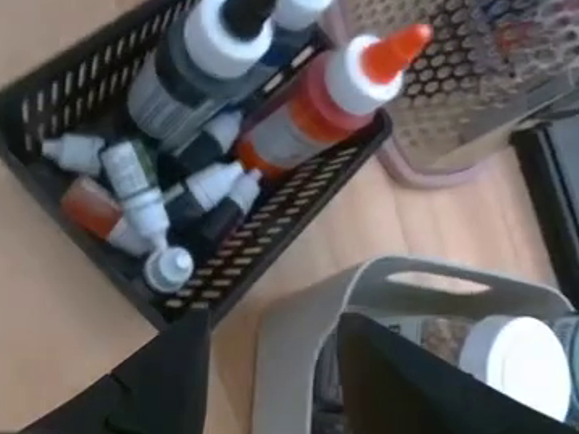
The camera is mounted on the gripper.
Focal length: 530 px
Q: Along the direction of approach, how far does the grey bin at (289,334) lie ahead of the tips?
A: 102 mm
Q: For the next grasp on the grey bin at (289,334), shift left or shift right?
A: Right
